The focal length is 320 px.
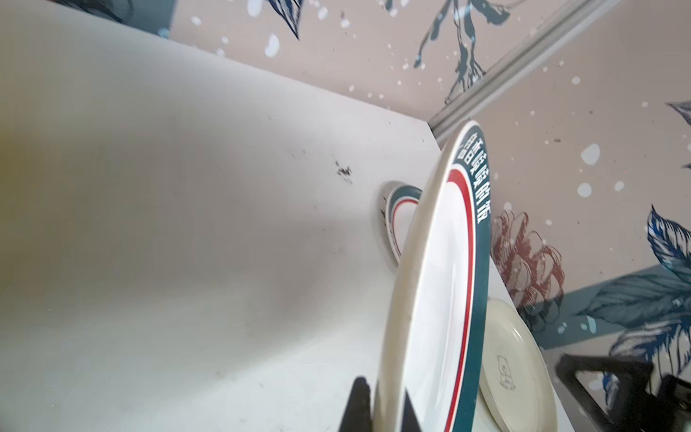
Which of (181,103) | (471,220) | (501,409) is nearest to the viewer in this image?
(471,220)

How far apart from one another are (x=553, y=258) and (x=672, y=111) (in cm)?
29.3

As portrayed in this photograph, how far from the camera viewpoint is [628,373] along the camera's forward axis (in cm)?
22.1

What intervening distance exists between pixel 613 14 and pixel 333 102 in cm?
50.8

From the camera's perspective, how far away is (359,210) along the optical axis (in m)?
0.422

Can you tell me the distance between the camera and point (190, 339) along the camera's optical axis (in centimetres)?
24.0

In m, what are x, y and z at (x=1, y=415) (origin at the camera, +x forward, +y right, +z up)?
(0.176, -0.168, -0.092)

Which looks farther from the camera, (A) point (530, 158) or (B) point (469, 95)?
(B) point (469, 95)

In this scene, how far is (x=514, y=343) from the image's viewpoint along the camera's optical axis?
52.6 cm

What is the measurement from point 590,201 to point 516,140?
0.178 m

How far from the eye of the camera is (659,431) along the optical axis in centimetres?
21.5

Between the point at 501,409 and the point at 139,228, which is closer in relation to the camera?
the point at 139,228

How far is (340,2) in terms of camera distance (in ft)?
1.321

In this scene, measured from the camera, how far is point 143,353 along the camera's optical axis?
0.722ft

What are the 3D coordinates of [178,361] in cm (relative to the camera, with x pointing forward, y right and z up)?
(23.0, -11.1, -9.2)

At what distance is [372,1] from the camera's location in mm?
418

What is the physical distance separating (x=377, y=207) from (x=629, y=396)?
316 millimetres

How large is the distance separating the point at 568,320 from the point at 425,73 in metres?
0.524

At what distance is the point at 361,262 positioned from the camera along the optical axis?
381mm

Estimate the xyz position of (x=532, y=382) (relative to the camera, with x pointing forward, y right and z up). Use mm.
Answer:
(506, 313, -259)

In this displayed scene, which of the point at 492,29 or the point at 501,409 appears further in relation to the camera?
the point at 492,29

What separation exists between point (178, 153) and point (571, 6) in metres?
0.674

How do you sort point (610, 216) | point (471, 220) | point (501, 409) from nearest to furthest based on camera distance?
point (471, 220), point (501, 409), point (610, 216)
